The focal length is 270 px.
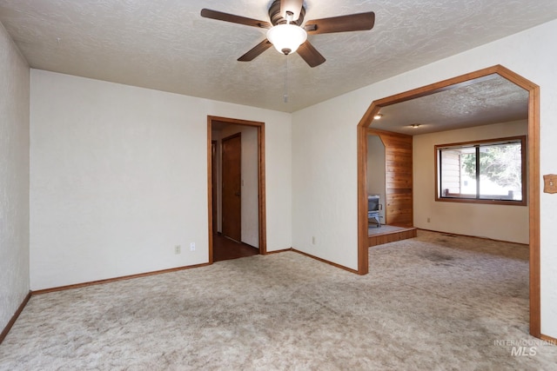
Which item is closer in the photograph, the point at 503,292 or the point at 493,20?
the point at 493,20

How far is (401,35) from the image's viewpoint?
2.20m

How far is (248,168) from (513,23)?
12.7 ft

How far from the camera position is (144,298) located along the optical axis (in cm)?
279

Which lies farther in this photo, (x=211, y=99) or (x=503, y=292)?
(x=211, y=99)

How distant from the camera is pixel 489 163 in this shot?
5730 mm

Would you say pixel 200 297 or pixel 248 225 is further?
pixel 248 225

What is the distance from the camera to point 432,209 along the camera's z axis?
257 inches

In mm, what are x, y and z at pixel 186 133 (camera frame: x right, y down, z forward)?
(-1276, -726, 3785)

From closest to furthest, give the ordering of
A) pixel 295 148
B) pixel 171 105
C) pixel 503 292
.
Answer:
pixel 503 292
pixel 171 105
pixel 295 148

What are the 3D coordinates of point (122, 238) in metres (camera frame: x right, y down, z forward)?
(-1.91, 0.65, 3.33)

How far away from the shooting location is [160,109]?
3.60 metres

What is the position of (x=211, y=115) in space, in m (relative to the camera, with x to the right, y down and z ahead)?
(-0.98, -1.01, 3.97)

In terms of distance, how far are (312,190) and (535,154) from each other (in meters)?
2.66

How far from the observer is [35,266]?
2887mm

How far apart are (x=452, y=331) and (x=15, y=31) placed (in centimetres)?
420

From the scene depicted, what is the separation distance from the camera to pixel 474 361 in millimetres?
1792

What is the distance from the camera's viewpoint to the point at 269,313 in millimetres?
2482

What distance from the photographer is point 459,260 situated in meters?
4.15

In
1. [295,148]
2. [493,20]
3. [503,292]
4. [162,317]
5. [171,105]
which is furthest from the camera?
[295,148]

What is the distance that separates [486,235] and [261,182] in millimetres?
4854

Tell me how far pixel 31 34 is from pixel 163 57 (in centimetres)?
97

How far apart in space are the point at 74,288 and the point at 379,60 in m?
4.05
